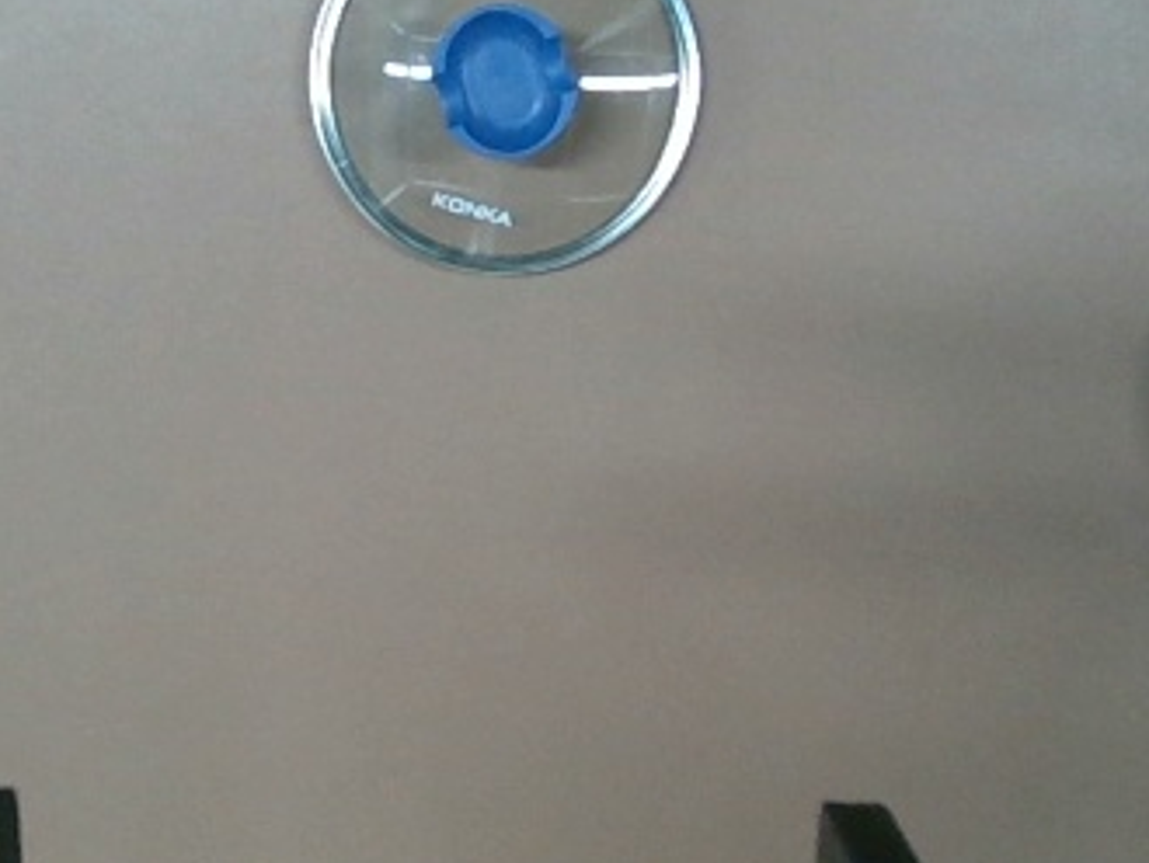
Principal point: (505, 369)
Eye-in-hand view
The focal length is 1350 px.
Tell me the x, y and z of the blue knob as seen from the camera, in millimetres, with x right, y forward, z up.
(0, 550, 119)

